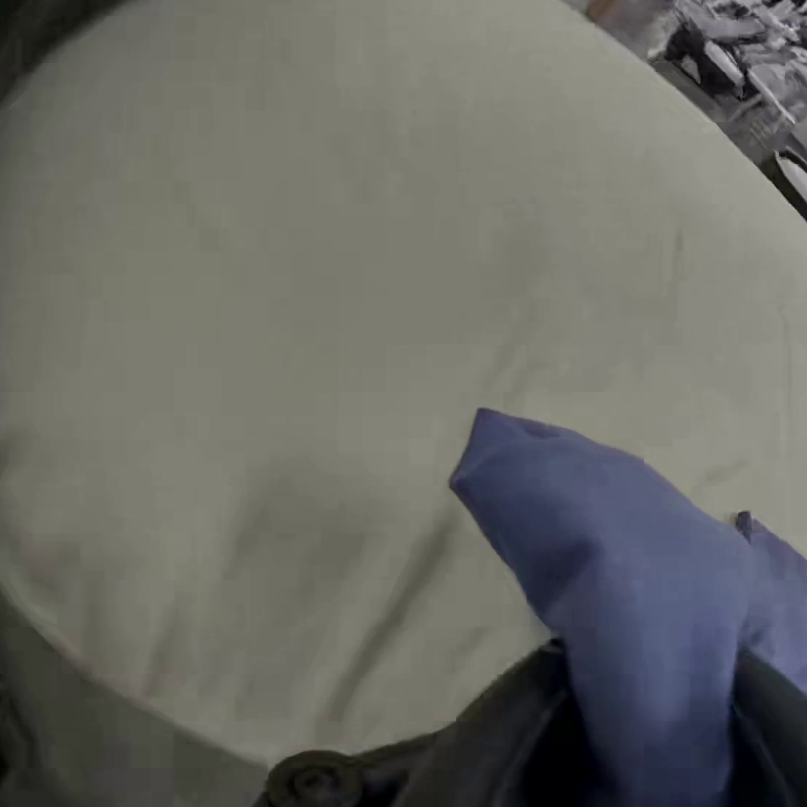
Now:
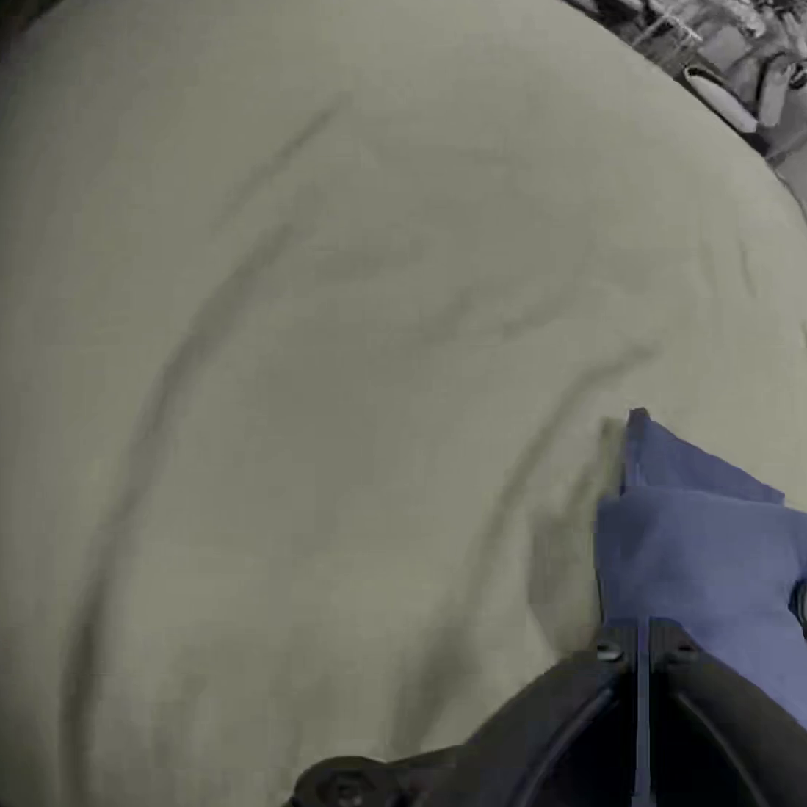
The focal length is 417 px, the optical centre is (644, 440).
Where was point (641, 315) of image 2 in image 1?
[738, 436]
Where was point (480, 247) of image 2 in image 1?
[649, 385]
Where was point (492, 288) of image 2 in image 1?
[656, 416]
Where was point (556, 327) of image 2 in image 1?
[690, 445]
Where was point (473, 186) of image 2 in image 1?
[642, 333]
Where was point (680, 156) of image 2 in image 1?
[772, 284]
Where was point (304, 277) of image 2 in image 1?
[553, 397]
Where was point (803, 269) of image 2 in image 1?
out of view
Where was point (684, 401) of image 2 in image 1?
[758, 499]
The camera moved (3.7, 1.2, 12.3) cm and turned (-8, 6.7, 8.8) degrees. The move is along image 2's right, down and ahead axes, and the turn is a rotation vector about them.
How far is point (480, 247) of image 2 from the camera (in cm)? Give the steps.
Same point in image 1: (649, 385)
Lens distortion: too large to triangulate
Depth by eye ≈ 18.0 cm
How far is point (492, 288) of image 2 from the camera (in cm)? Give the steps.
Same point in image 1: (656, 416)
Lens distortion: too large to triangulate
Depth by eye ≈ 17.7 cm
